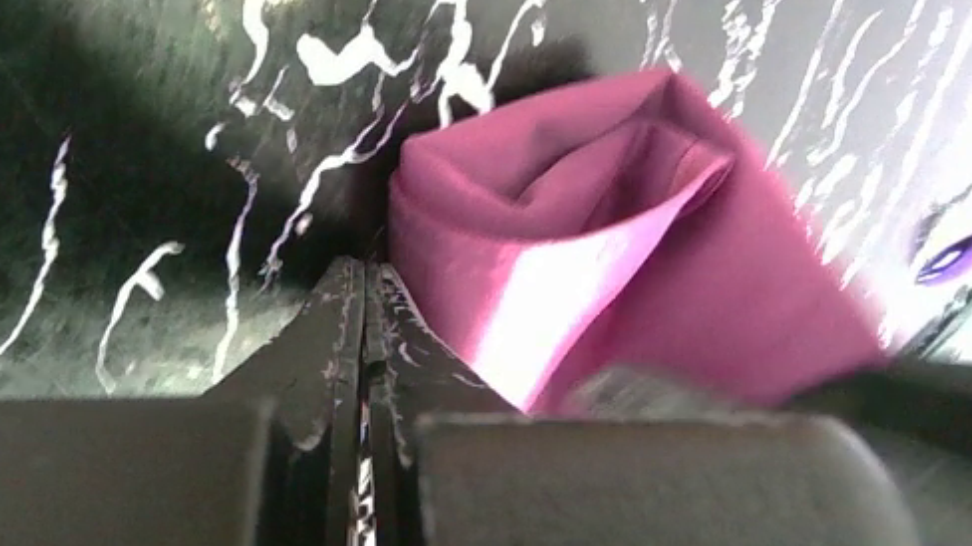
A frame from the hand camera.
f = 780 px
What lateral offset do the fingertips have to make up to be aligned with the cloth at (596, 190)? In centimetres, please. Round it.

right: 5

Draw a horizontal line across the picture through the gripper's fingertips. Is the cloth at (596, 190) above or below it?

above

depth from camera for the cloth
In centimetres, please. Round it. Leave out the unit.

16

